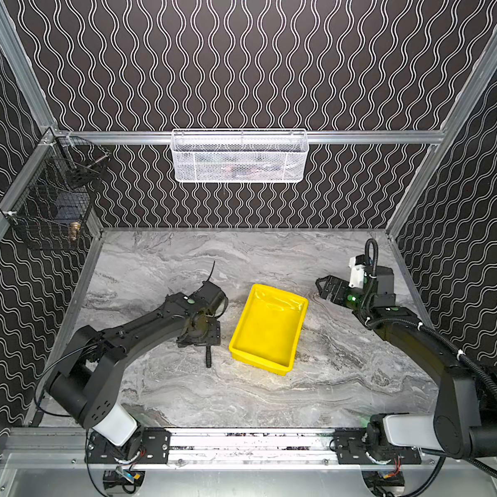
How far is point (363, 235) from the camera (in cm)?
121.3
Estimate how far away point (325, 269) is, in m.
1.119
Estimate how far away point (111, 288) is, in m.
1.061
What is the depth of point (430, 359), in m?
0.519
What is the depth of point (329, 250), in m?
1.169
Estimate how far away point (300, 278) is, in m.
1.096
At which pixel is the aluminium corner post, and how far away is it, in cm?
(439, 153), 97.2 cm
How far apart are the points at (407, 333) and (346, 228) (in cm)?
75.9
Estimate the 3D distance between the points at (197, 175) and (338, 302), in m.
0.539
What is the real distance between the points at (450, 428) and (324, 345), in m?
0.483
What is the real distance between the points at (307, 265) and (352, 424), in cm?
52.4
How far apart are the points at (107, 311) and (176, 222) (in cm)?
44.6
